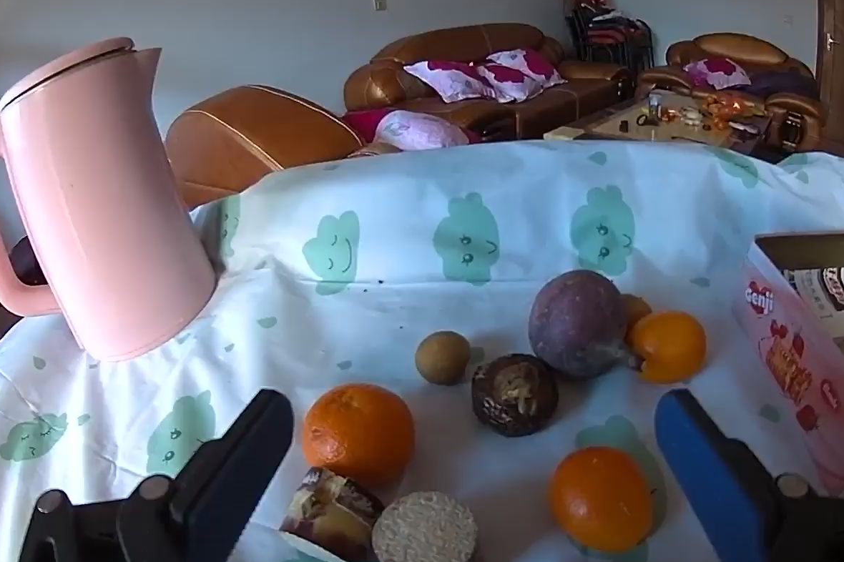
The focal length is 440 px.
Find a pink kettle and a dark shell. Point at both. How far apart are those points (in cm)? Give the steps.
Pink kettle: at (121, 255), depth: about 22.7 cm
Dark shell: at (514, 391), depth: about 17.6 cm
Gap in the image plane: about 26.3 cm
Depth gap = 22.7 - 17.6 = 5.1 cm
Distance = sqrt(gap in the image plane^2 + depth gap^2) = sqrt(26.3^2 + 5.1^2) = 26.8 cm
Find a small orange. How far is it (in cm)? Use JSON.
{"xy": [360, 427], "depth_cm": 15.5}
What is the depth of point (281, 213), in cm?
31.4
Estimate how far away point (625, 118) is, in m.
1.805
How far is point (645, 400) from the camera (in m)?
0.187
